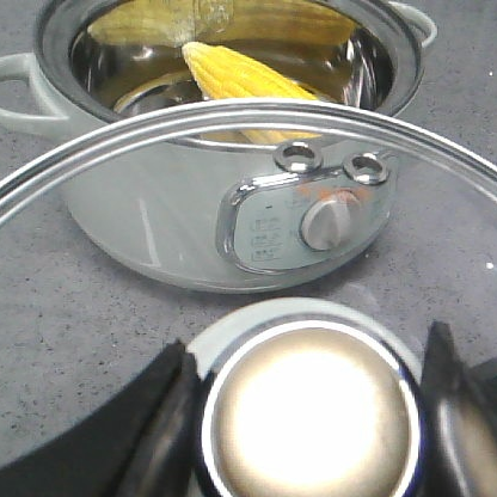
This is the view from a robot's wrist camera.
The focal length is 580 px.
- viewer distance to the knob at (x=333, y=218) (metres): 0.33
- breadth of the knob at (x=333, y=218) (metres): 0.04
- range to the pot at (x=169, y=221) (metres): 0.33
